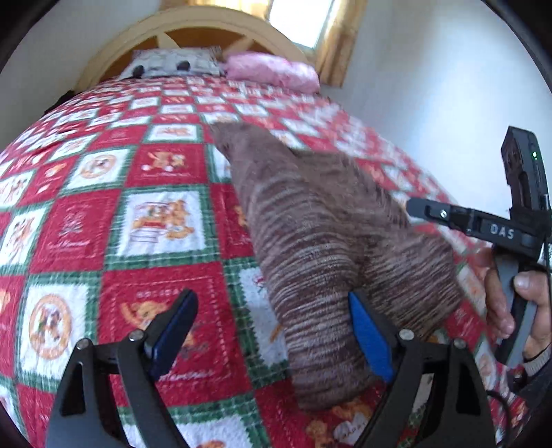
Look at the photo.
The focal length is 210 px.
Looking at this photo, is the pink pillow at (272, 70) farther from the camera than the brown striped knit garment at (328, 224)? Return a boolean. True
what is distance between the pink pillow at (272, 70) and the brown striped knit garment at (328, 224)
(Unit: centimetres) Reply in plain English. Going straight from the pink pillow at (272, 70) to the brown striped knit garment at (328, 224) covers 119.8 centimetres.
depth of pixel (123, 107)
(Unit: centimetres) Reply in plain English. Pixel (123, 107) is at a depth of 38.0 centimetres.
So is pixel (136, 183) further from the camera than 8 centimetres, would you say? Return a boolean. True
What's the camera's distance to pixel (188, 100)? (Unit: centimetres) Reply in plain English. The distance from the camera to pixel (188, 100) is 45.7 centimetres.
